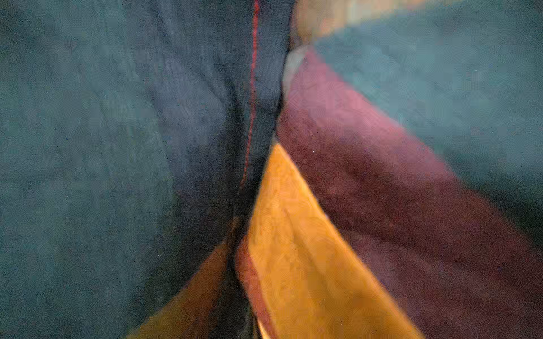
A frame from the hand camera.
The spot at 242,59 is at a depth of 3 inches.
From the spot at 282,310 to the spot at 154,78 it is 3 inches.
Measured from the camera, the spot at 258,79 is 3 inches away.
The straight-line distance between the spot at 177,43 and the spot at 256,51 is 1 inch.
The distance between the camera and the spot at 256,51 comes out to 3 inches.
